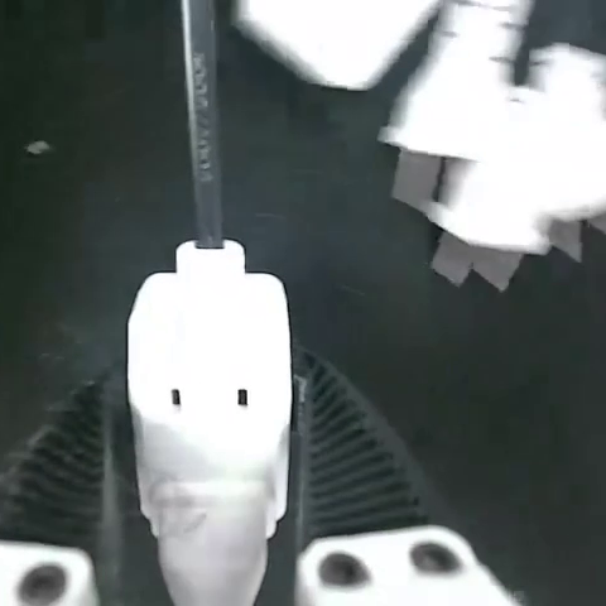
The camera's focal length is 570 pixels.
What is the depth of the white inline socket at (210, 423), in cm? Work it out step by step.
True span ≈ 3.0 cm
Edge pixels: (134, 423), (289, 423)
Apparent span = 289 − 134 = 155 px
Distance from the camera = focal length × true span / apparent span = 570 × 3.0 / 155 = 11.0 cm
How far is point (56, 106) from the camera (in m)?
0.147
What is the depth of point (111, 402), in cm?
11.3
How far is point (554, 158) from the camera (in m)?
0.146
